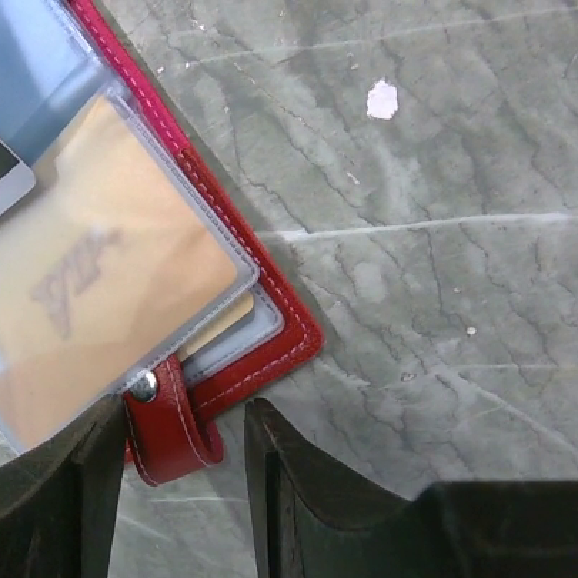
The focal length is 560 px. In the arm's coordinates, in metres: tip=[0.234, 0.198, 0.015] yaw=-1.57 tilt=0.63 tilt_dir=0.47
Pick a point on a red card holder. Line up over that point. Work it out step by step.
Red card holder: at (174, 438)
Where the gripper would land: (194, 401)
Error right in the picture ~ -0.001 m
Error up in the picture ~ -0.006 m
Picture right, in the arm's axes = (cos(yaw), sin(yaw)) = (cos(-1.57), sin(-1.57)) = (0.001, -1.000)
Picture up, in the arm's axes = (-sin(yaw), cos(yaw)) = (1.000, 0.001)
Move = error right * picture right + error up * picture up = -0.001 * (0.001, -1.000) + (-0.006) * (1.000, 0.001) = (-0.006, 0.001) m
New position = tip + move = (0.234, 0.198) + (-0.006, 0.001) = (0.228, 0.199) m
Length of the move = sqrt((-0.006)**2 + 0.001**2) = 0.006 m
Lined up to begin with (within 0.02 m)? 0.006 < 0.02, so yes
